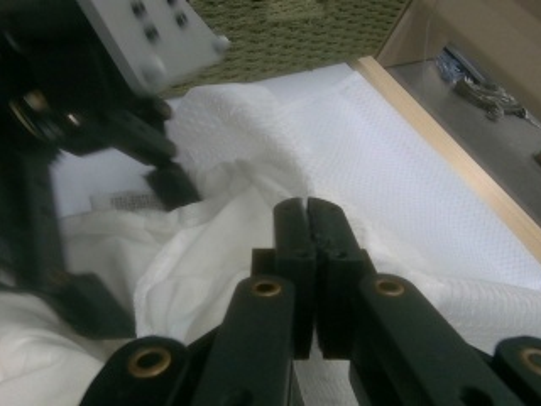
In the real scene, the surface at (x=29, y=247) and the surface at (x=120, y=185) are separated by 0.162 m, point to point.
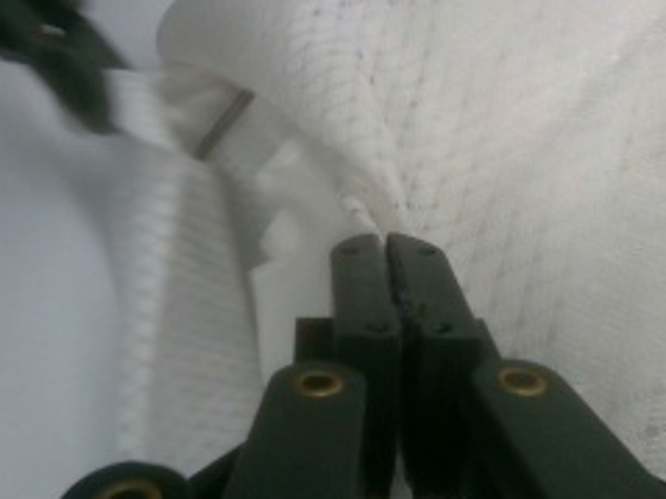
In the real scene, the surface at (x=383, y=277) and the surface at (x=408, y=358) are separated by 0.017 m, point to point.
